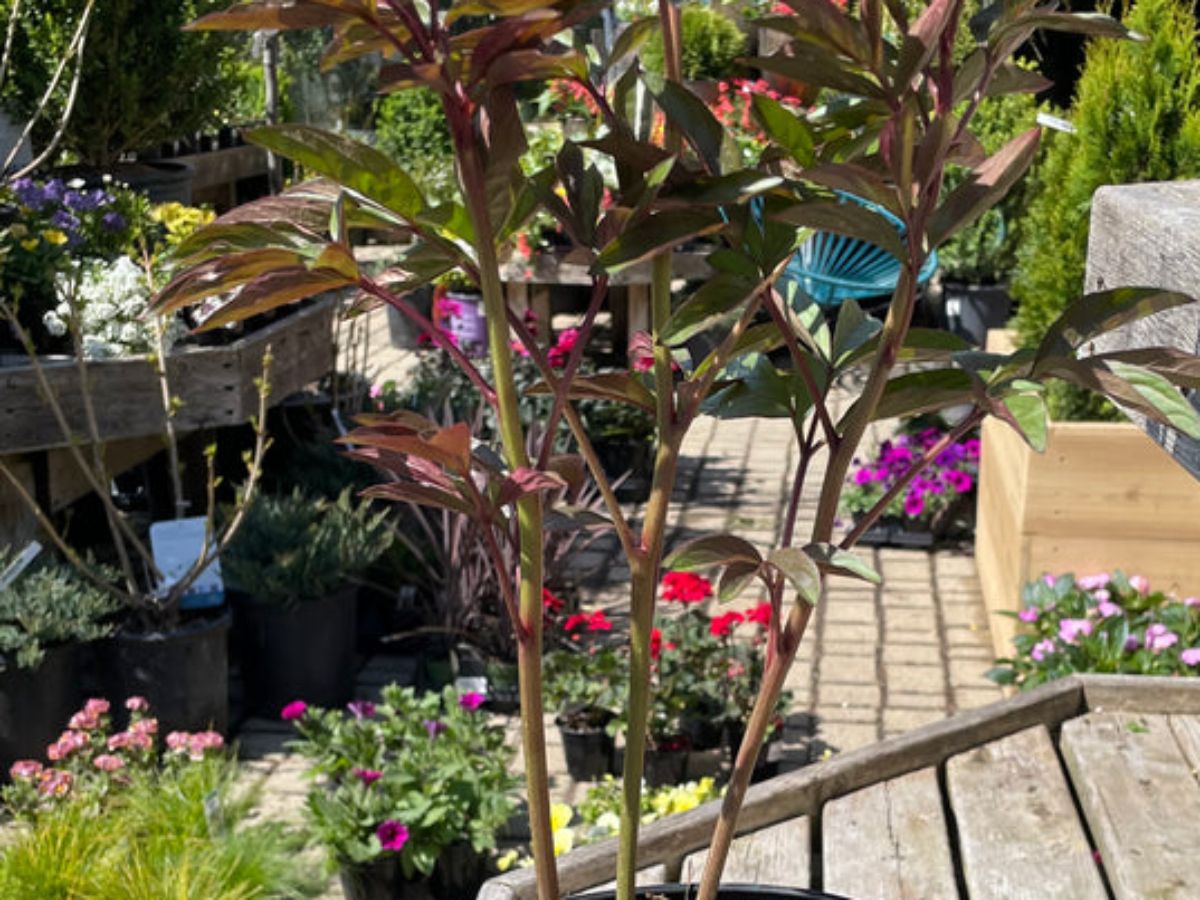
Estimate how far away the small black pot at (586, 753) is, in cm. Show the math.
Opposite edges: (586, 725), (586, 783)
Real size ≈ 14.7 cm
Size in pixels = 783 - 725 = 58 px
Focal length ≈ 1660 px
Depth = focal length * real size / size in pixels = 1660 * 14.7 / 58 = 420.7 cm
